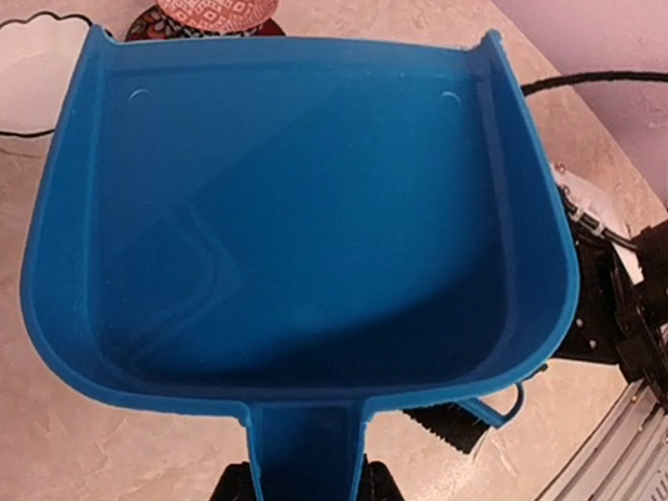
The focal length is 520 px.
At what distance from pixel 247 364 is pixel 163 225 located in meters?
0.04

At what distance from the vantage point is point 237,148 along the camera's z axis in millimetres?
130

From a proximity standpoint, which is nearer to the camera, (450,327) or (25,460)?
(450,327)

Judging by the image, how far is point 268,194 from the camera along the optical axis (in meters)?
0.13

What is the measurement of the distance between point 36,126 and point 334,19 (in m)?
0.34

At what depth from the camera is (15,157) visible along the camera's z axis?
362mm

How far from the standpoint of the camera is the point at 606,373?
1.505 feet

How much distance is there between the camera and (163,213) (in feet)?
0.40

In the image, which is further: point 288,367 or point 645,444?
point 645,444

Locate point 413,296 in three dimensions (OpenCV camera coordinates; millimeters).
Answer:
(18, 11, 120)

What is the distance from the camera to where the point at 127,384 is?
0.315 ft

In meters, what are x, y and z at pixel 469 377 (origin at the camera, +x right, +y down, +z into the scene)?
(0.028, 0.027, 0.105)

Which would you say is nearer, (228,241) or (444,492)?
(228,241)

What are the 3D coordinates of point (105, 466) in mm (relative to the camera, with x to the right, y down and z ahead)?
(-146, 142, 298)

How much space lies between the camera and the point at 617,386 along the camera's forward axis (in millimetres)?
455

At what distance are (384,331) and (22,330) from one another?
30.3cm

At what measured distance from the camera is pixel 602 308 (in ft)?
0.88

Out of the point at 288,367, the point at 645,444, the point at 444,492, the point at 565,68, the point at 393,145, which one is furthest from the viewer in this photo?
the point at 565,68

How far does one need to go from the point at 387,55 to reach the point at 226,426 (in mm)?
275

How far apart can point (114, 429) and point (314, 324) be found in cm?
25.9

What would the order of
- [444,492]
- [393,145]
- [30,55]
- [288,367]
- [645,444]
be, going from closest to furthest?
[288,367]
[393,145]
[444,492]
[30,55]
[645,444]

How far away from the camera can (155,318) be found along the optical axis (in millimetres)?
113

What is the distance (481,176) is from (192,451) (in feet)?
0.90
